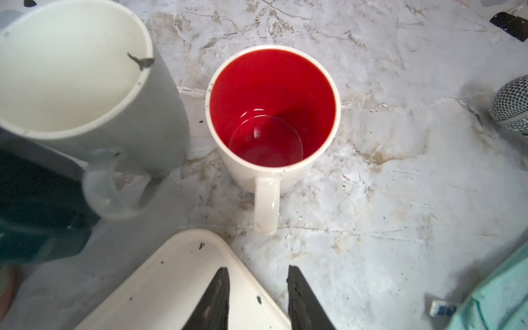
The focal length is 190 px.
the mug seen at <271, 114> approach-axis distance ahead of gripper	122 millimetres
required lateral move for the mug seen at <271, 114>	Right
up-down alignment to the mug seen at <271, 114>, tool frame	Up 55 millimetres
